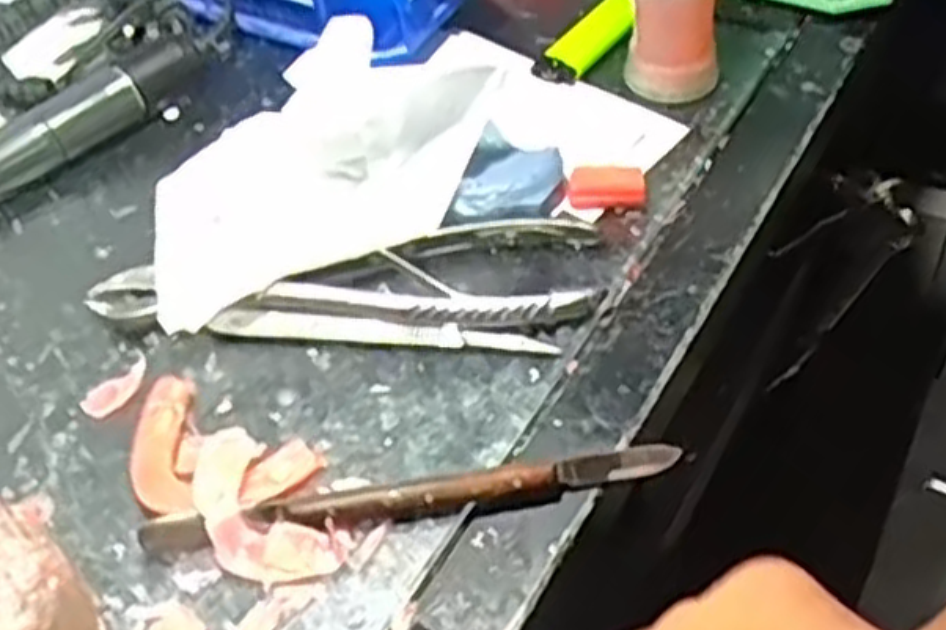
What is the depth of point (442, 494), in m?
0.345
